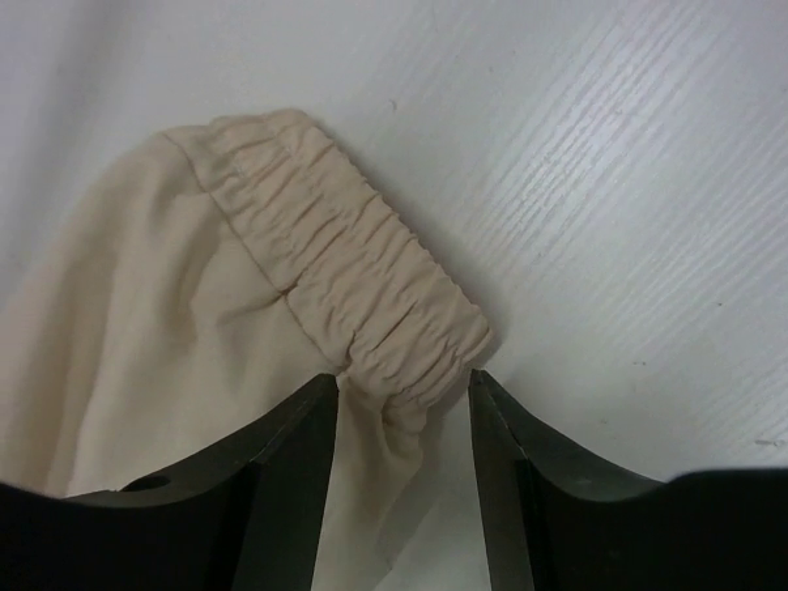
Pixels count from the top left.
Query: What lateral offset do the fingertips have to make up to be aligned with the cloth @ 230,267?
Result: 5.9 cm to the left.
Query: Forward distance along the tool axis, fingertips to the cloth @ 230,267?
Result: ~4.3 cm.
